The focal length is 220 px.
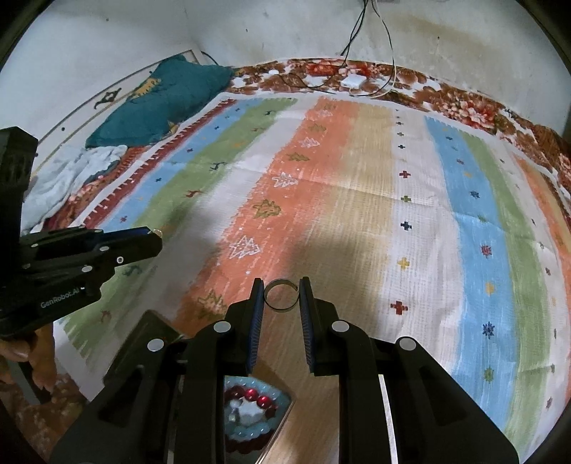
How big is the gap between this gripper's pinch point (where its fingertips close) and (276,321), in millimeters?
96

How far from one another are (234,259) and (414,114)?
623mm

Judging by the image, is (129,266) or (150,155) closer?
(129,266)

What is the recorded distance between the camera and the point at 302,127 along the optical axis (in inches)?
18.09

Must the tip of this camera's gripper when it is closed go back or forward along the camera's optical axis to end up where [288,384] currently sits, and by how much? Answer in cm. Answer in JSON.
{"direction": "forward", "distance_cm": 3.9}

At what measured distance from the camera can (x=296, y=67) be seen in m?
0.761

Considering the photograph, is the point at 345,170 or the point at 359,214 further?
the point at 345,170

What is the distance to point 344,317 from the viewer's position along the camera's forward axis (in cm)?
20.3

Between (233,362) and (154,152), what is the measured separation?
0.616m

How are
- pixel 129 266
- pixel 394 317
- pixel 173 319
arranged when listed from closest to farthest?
1. pixel 394 317
2. pixel 173 319
3. pixel 129 266

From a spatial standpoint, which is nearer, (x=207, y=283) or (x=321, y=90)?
(x=207, y=283)

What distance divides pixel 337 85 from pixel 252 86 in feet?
1.077

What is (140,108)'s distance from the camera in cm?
54.5

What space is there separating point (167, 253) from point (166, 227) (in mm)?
55

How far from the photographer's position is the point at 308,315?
90mm

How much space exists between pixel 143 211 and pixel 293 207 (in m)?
0.273

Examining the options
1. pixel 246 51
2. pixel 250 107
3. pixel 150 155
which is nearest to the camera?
pixel 150 155

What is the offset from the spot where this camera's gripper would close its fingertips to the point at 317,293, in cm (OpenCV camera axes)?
(3.4, 2.6, 9.5)

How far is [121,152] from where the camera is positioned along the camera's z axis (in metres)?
0.527

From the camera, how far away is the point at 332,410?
0.475 feet

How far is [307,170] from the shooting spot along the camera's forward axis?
355 millimetres

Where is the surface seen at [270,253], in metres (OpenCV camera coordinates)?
(-0.017, 0.024, 0.261)

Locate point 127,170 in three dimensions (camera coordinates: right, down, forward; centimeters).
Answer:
(-42.0, -17.0, 46.2)

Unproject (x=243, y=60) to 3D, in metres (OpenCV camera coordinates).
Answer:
(-0.213, -0.904, 0.864)

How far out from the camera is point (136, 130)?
53.0cm

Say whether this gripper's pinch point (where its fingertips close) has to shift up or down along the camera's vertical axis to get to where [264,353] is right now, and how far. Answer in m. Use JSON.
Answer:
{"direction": "down", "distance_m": 0.079}

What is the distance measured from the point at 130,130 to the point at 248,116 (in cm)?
40.7
